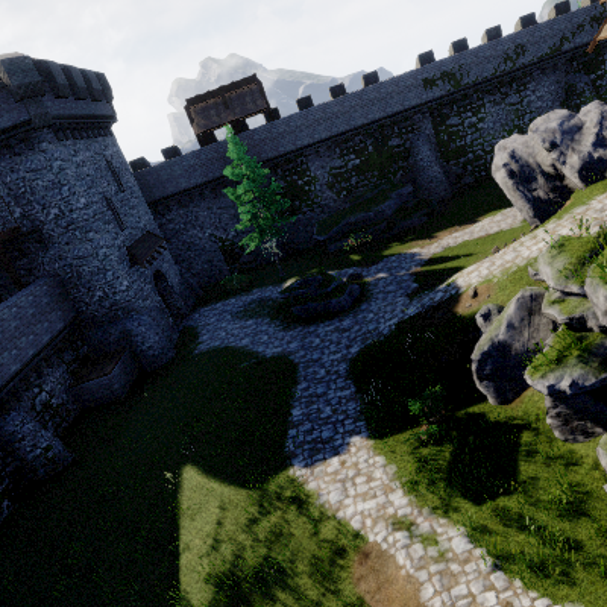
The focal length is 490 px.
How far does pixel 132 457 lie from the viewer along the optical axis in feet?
66.7

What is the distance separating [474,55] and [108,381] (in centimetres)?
3434

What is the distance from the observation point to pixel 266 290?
3327 centimetres

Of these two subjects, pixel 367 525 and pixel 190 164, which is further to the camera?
pixel 190 164

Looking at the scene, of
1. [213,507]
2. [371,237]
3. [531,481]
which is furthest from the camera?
[371,237]

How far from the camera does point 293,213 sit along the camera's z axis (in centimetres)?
4053

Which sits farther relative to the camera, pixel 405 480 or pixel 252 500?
pixel 252 500

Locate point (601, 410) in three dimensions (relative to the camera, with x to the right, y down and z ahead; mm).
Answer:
(7165, 2540, 11529)

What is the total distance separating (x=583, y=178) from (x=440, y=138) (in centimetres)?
2221

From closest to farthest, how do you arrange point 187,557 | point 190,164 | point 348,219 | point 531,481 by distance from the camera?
point 531,481, point 187,557, point 348,219, point 190,164

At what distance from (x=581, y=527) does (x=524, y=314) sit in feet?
19.0

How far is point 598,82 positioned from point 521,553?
40384 mm

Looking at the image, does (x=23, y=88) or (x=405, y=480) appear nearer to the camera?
(x=405, y=480)

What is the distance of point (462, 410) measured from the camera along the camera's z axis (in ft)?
49.7

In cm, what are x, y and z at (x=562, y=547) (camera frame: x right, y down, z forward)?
(541, 505, 1021)

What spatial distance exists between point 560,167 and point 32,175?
25.1 metres

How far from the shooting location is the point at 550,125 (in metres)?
19.3

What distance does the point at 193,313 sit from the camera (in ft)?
115

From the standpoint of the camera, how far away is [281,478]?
15659 millimetres

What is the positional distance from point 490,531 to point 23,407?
2001cm

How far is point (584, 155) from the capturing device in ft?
59.2

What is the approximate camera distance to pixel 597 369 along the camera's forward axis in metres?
11.1

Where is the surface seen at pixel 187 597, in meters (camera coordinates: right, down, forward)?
(-3.18, 8.06, 13.98)
